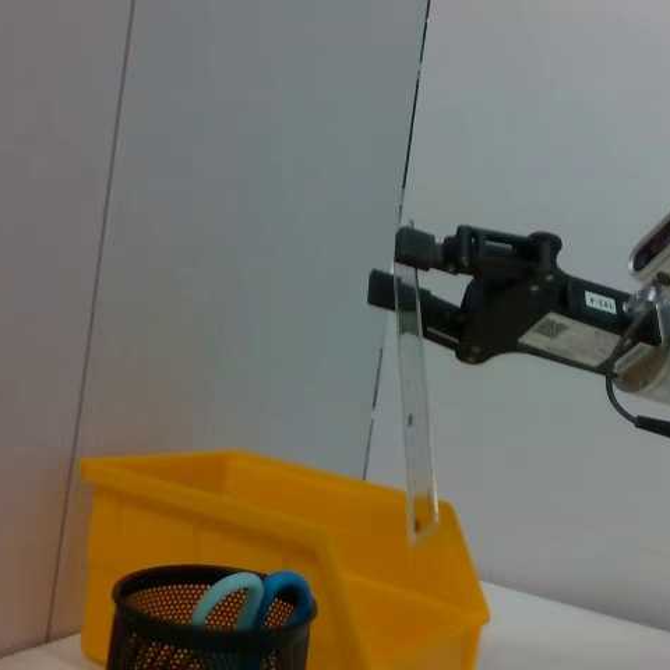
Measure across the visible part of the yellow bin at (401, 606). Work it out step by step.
Physical span ≈ 23.0 cm
Edge pixels: (88, 561), (471, 561)
Apparent span = 471 - 88 = 383 px
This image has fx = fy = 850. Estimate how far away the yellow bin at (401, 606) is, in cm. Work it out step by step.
Depth = focal length * physical span / apparent span = 850 * 23.0 / 383 = 51.0 cm
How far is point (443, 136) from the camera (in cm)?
88.1
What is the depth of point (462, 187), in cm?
86.9
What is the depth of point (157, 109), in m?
0.572
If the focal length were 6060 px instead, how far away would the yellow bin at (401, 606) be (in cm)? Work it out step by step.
Depth = focal length * physical span / apparent span = 6060 * 23.0 / 383 = 363.9 cm
